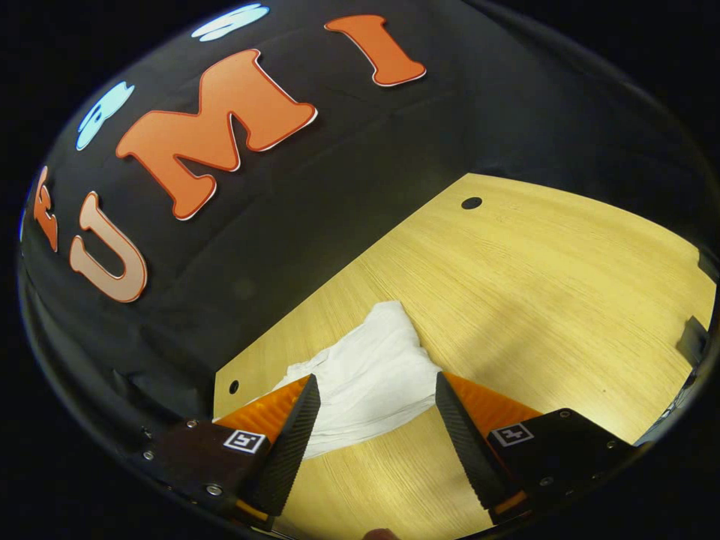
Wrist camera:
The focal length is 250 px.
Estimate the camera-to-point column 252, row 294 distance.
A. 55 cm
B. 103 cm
A. 55 cm
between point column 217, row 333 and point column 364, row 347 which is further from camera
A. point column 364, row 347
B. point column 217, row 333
B. point column 217, row 333
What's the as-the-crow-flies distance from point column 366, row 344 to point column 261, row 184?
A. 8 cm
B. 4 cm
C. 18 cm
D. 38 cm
D. 38 cm
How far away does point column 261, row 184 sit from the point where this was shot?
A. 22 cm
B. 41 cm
B. 41 cm
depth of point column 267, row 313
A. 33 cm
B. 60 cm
B. 60 cm
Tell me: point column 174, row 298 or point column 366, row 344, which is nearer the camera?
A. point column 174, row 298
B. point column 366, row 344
B. point column 366, row 344
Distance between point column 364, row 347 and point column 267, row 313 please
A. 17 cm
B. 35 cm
B. 35 cm
